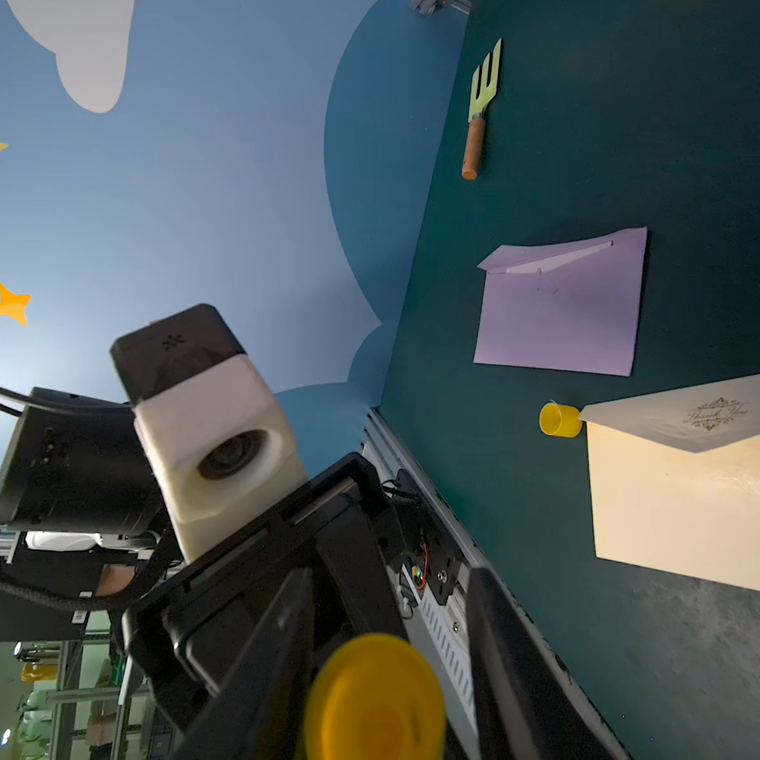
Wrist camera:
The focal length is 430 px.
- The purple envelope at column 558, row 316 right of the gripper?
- yes
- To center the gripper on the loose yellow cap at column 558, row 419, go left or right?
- right
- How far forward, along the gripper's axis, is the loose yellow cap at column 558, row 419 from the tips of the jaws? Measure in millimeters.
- ~245 millimeters
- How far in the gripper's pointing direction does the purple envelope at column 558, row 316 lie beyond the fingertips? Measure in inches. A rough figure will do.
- ~12 inches
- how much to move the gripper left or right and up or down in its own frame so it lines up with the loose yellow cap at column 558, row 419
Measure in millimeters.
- 149 millimeters right, 121 millimeters down
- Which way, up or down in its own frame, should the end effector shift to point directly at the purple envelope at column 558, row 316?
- down
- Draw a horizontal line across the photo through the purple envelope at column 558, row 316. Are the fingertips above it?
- no
